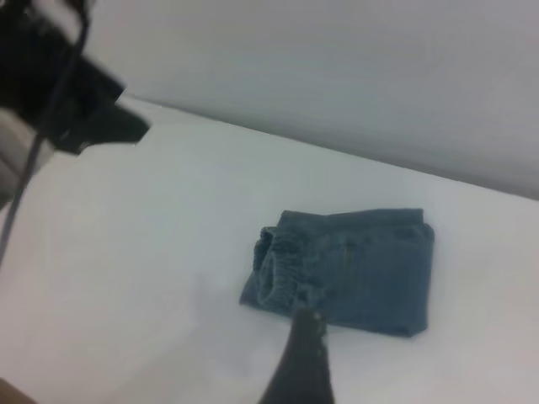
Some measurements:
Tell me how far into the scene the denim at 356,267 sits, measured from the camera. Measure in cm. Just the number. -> 71.5
